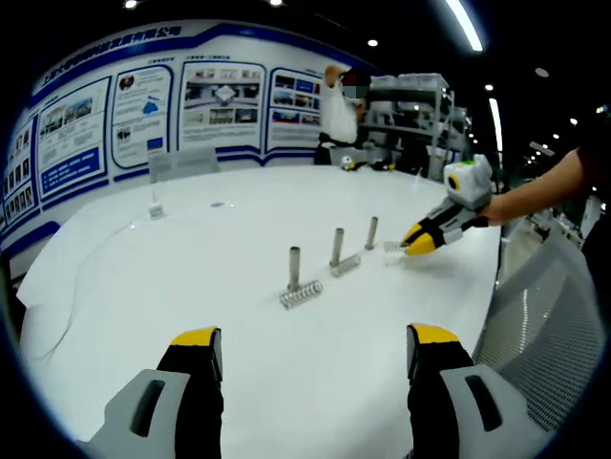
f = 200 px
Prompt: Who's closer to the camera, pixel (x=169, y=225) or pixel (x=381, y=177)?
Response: pixel (x=169, y=225)

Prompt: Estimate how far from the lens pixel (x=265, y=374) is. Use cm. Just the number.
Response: 14.2

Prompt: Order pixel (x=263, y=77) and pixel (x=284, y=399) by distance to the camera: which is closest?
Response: pixel (x=284, y=399)

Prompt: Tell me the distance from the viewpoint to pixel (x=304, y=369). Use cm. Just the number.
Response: 15.0

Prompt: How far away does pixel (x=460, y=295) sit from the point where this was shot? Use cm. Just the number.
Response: 23.6

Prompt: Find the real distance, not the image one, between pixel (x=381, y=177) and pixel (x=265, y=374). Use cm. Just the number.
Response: 119.6

